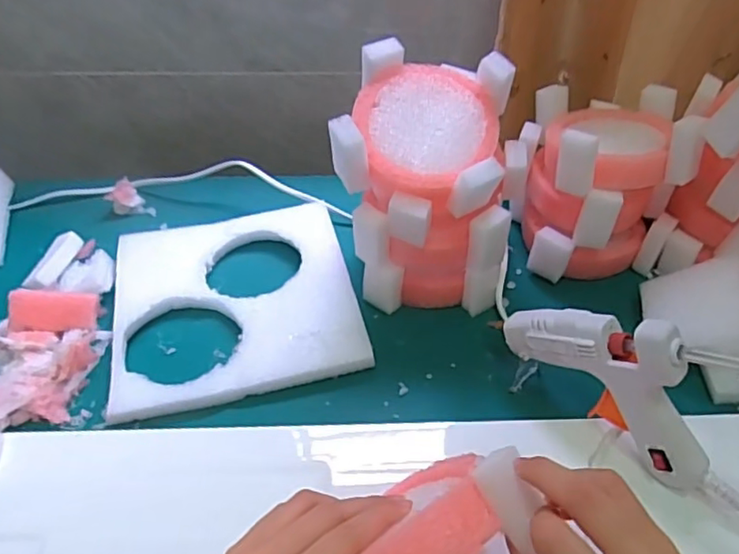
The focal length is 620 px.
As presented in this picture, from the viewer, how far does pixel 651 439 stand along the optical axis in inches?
13.96

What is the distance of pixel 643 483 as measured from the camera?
0.369m

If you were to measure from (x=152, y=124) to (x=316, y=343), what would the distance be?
415 mm

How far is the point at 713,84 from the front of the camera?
0.447m

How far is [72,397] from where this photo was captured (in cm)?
43.4

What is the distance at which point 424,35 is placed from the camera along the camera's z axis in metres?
0.691

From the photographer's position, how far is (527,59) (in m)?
0.571

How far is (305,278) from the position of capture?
48.8cm

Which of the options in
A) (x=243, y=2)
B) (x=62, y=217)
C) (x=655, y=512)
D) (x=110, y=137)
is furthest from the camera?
(x=110, y=137)

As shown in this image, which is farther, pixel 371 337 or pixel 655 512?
pixel 371 337

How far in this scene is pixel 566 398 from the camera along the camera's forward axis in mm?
421

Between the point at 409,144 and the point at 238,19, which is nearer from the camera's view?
the point at 409,144

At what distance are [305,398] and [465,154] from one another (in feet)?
0.658

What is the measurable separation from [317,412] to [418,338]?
0.094 metres

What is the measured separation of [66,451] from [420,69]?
340 mm

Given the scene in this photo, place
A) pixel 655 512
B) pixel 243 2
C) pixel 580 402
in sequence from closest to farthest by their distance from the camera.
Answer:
pixel 655 512, pixel 580 402, pixel 243 2

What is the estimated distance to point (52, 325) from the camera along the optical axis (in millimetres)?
463

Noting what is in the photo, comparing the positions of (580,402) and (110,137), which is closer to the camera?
(580,402)

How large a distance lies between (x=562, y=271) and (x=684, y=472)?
0.185 meters

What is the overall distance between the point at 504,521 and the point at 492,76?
11.28 inches

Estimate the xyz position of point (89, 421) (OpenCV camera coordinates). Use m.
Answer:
(-0.186, 0.097, 0.427)

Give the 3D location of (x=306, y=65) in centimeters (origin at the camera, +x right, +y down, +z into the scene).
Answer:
(-6.8, -23.0, 68.0)

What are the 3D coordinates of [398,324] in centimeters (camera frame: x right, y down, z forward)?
(2.3, 3.7, 47.7)
